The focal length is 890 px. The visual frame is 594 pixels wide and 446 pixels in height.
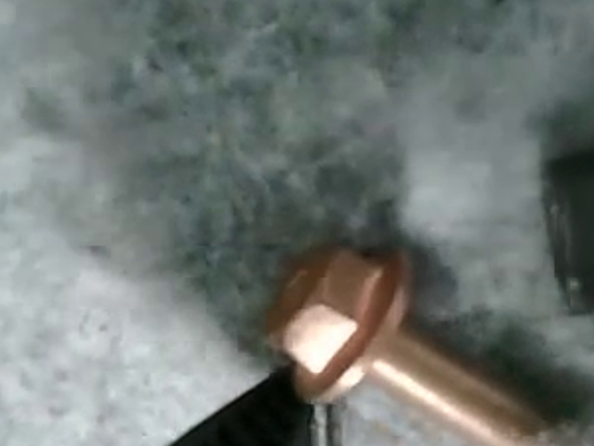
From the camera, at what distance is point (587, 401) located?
0.372 ft

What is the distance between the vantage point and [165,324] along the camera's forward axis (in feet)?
0.374

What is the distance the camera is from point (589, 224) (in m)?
0.092

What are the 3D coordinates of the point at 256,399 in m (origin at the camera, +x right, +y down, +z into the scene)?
(-0.005, 0.022, 0.112)

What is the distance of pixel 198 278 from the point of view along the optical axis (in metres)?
0.111

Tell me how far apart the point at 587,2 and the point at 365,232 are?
3.6 centimetres

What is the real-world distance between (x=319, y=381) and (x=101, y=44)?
0.151 feet

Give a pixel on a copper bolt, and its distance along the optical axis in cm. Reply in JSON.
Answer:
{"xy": [404, 359], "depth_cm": 10.9}

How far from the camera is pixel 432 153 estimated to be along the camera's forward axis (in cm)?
10.2

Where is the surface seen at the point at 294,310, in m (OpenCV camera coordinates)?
(0.000, 0.010, 0.106)

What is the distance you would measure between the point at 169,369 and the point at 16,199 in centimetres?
2.8

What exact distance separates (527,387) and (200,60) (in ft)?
0.191

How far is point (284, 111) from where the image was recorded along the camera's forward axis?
0.102m

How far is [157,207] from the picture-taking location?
10.8cm

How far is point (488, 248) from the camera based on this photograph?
0.347ft
